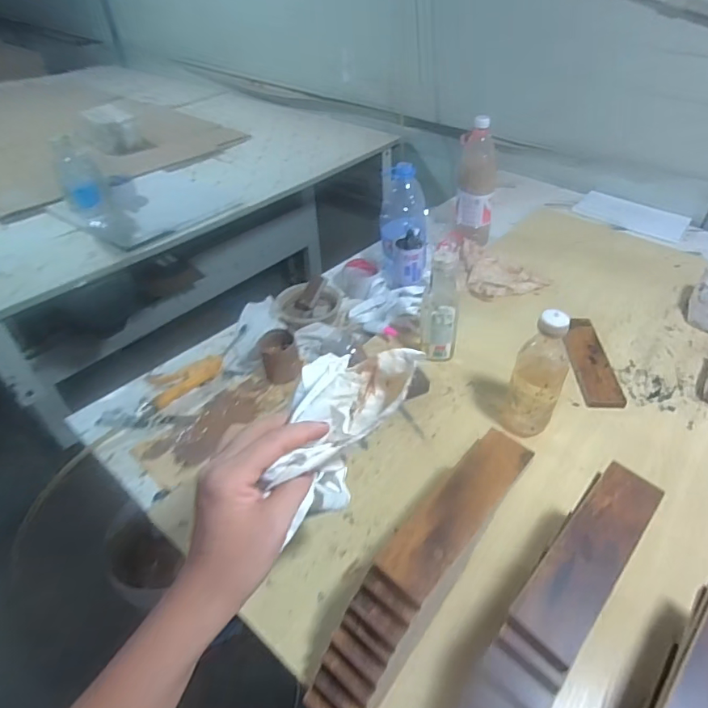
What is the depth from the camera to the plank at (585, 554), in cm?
46.4
